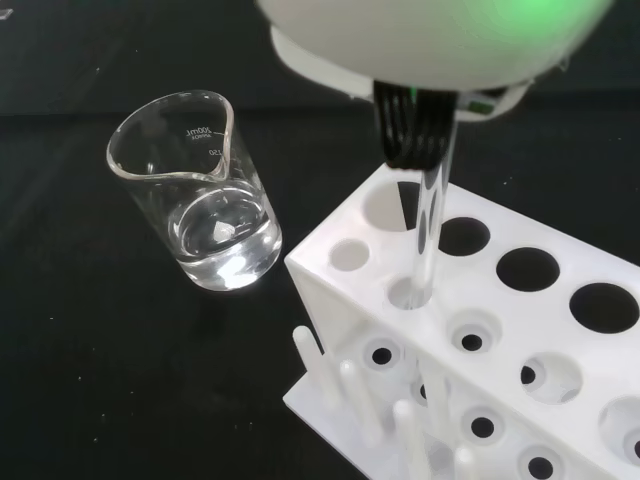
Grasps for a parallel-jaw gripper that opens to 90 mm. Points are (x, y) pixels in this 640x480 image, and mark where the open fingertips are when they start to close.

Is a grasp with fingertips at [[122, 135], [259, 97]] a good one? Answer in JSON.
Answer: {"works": false, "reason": "misses"}

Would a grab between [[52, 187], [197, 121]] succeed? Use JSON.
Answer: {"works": false, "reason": "slips"}

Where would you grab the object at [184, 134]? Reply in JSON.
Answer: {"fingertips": [[115, 213], [266, 137]]}

